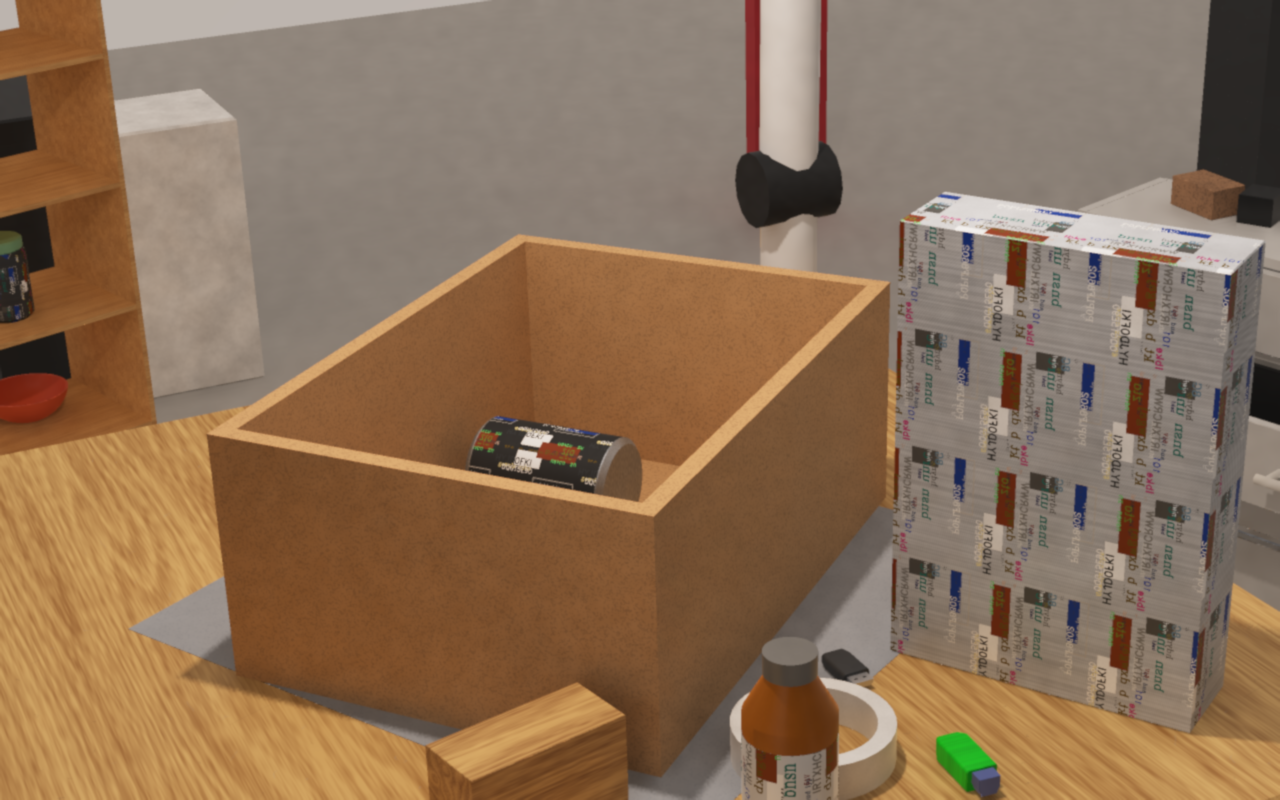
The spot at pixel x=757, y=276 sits 1.50 m from the camera.
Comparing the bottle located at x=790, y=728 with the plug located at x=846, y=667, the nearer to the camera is the bottle.
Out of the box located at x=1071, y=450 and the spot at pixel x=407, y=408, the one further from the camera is the spot at pixel x=407, y=408.
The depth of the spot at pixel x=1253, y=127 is 3.21 m.
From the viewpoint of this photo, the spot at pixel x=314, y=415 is 1.34 m away.
